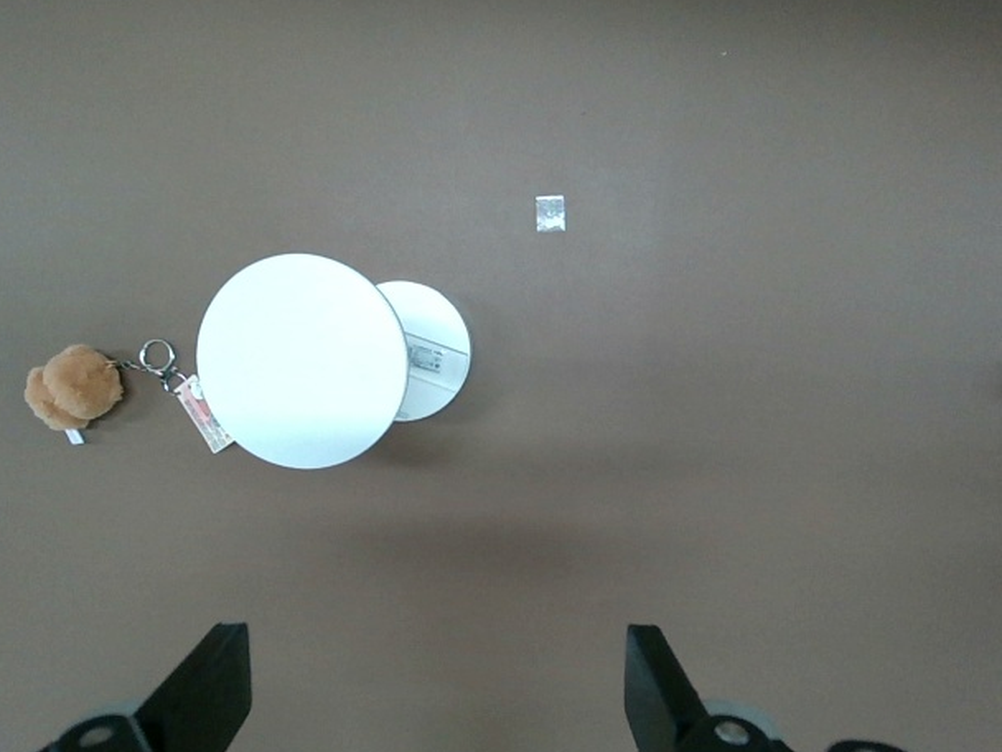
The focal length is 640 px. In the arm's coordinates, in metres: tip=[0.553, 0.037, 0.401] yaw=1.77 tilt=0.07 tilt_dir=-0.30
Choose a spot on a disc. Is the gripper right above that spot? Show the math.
Disc: at (299, 361)
Going straight down, the gripper lands at: (484, 398)
Offset right in the image ~ -0.092 m
Offset up in the image ~ 0.055 m
Image right, in the arm's axes = (cos(yaw), sin(yaw)) = (cos(1.77), sin(1.77)) = (-0.198, 0.980)
Image up, in the arm's axes = (-sin(yaw), cos(yaw)) = (-0.980, -0.198)
Move = offset right * image right + offset up * image up = -0.092 * (-0.198, 0.980) + 0.055 * (-0.980, -0.198) = (-0.036, -0.101) m
New position = tip + move = (0.553, 0.037) + (-0.036, -0.101) = (0.517, -0.064) m
Distance to move = sqrt((-0.036)**2 + (-0.101)**2) = 0.107 m
Lined up (within 0.02 m)? 0.107 >= 0.02, so no
